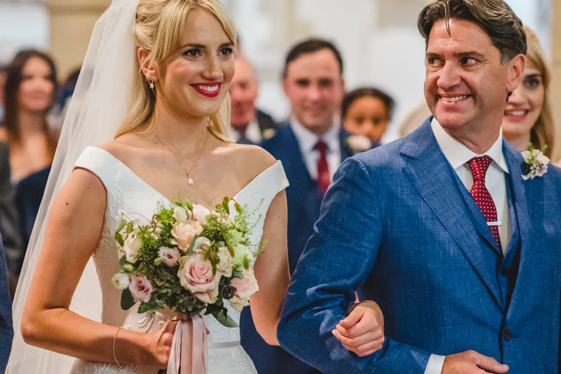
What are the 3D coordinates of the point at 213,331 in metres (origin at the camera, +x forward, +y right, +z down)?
(2.97, -0.18, 0.39)

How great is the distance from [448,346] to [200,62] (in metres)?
1.01

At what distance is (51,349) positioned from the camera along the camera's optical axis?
289 cm

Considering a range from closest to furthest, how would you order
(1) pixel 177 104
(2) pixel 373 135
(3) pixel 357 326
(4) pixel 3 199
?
(3) pixel 357 326, (1) pixel 177 104, (4) pixel 3 199, (2) pixel 373 135

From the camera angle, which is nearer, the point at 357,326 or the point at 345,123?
the point at 357,326

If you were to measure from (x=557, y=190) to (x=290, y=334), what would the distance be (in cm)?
84

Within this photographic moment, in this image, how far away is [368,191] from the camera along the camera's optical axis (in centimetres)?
277

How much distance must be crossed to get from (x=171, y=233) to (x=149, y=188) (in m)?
0.29

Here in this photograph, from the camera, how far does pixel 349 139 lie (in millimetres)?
5649

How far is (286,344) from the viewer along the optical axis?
279cm

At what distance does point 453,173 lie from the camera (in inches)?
112

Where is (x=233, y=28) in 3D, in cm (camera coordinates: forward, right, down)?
(308, -13, -44)

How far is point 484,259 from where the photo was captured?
2772 mm

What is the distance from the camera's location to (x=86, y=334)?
2.82m

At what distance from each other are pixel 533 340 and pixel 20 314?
153cm

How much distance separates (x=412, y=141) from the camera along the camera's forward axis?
9.51 ft

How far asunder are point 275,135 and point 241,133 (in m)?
1.37

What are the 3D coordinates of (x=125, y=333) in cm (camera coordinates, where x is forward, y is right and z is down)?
(281, -40, 38)

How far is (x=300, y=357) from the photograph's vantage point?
9.19 ft

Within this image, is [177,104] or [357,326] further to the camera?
[177,104]

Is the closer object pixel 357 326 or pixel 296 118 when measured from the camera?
pixel 357 326

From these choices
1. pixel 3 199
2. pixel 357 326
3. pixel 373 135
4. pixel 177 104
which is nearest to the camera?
pixel 357 326

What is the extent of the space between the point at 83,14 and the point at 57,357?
5134 millimetres
